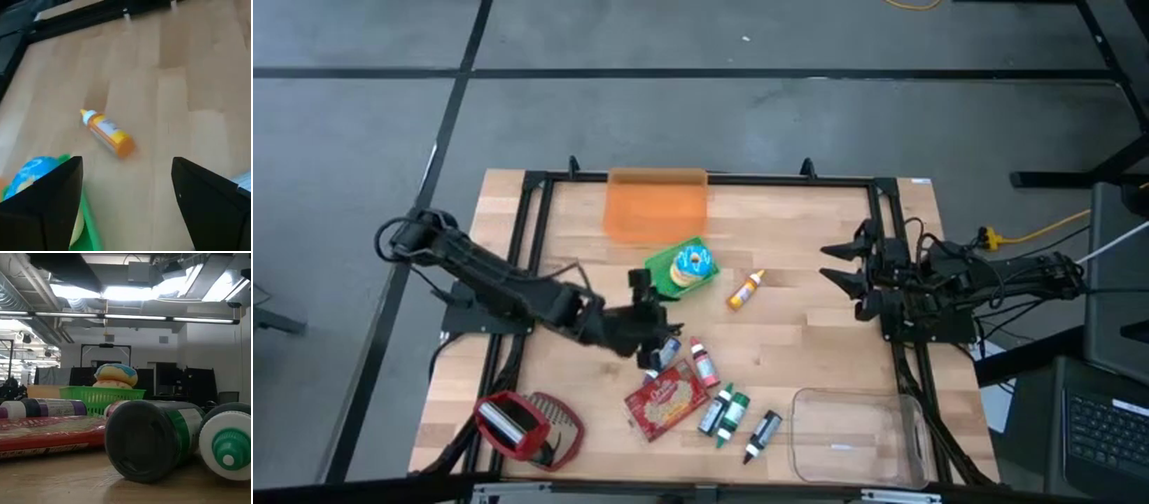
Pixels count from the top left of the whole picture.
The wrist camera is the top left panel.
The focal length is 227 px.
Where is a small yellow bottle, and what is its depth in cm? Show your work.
Pixel: (107, 134)
Edge pixels: (99, 139), (113, 123)
Size in the image = sqrt((113 - 99)^2 + (139 - 123)^2) = 21 px
True size ≈ 3.3 cm
Distance from the camera = focal length * true size / size in the image = 227 * 3.3 / 21 = 35.7 cm
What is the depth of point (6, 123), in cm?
49.4
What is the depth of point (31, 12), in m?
3.039
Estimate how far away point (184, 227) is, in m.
0.259
